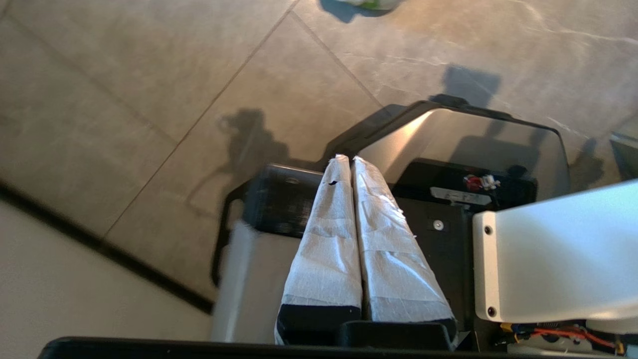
Q: What is the range offset of point (x=185, y=224) behind point (x=433, y=72)? No need to be exact.
A: 118 mm.
Q: Distance from camera: which is greater, point (x=487, y=172) or point (x=36, y=245)?
A: Point (x=36, y=245).
Q: Is the separation between point (x=398, y=140) and the camera under 1200 mm? (yes/no)
A: Yes.
Q: Estimate depth: point (x=167, y=203). No need to be exact.
A: 844 mm.
